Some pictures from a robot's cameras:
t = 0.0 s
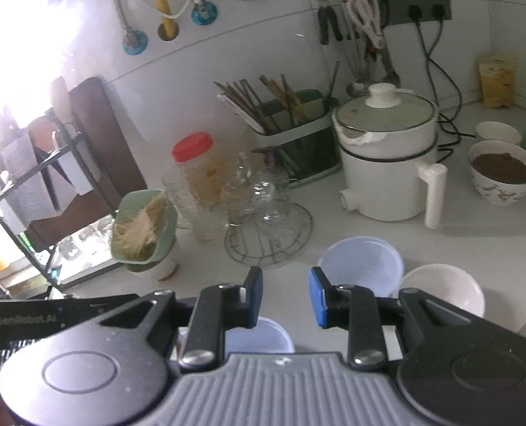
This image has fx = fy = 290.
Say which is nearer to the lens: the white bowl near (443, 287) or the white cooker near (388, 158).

The white bowl

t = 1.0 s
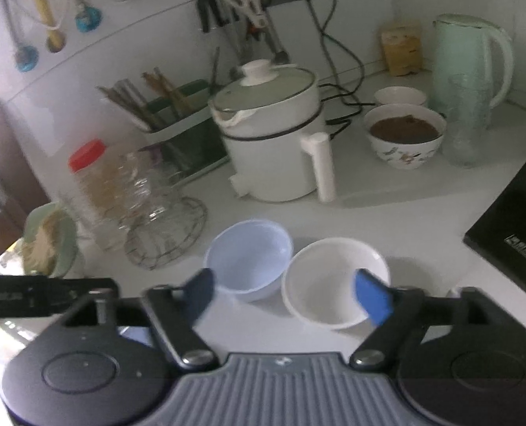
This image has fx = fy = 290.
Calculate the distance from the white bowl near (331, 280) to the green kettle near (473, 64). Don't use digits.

Nineteen inches

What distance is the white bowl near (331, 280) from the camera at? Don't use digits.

Fourteen inches

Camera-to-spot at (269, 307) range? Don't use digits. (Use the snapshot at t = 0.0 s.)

Seventeen inches

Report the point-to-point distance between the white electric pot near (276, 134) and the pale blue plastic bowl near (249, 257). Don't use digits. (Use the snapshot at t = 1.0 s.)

Seven inches

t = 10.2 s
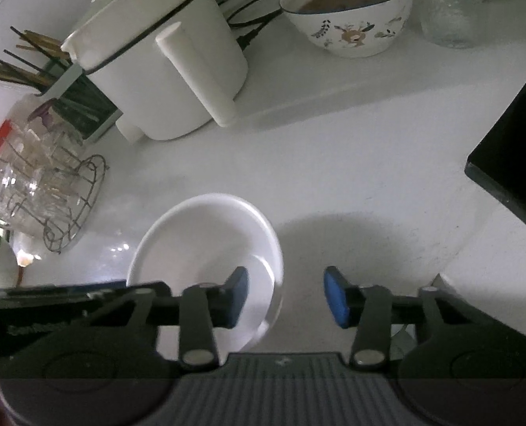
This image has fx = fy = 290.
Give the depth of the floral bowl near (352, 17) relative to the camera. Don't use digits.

Eight inches

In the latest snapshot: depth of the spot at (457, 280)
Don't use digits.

Six inches

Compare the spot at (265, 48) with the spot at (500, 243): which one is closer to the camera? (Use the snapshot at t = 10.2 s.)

The spot at (500, 243)

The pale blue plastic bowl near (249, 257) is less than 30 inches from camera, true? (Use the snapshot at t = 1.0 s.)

Yes

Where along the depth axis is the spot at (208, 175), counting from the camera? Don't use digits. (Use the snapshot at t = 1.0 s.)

Twenty-four inches

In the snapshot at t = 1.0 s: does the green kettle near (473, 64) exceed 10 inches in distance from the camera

Yes

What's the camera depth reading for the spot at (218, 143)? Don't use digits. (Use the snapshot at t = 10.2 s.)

Eleven inches

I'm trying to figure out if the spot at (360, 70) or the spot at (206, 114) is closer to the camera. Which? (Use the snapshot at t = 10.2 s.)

The spot at (360, 70)

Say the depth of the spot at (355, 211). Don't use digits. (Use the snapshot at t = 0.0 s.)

Twenty inches

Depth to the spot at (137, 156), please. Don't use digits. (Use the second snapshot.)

Twenty inches

